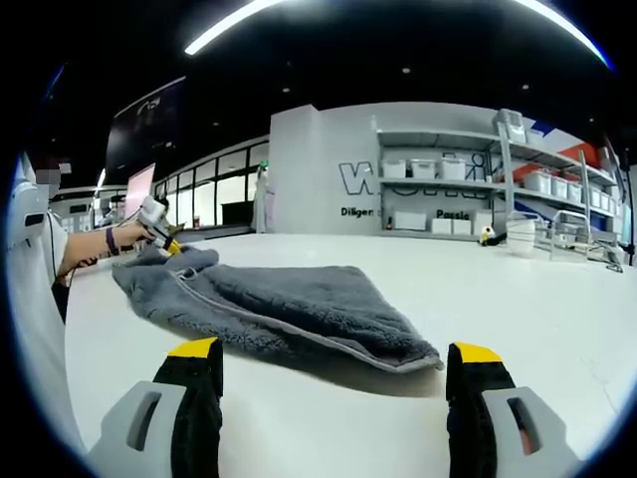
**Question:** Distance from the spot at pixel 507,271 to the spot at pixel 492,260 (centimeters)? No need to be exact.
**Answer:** ~13 centimeters

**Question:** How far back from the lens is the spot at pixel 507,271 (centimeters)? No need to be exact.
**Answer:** Looks like 35 centimeters.

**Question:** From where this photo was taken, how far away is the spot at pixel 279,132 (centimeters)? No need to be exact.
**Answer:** I'd say 280 centimeters.

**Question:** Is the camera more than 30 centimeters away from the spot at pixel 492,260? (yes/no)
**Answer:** Yes.

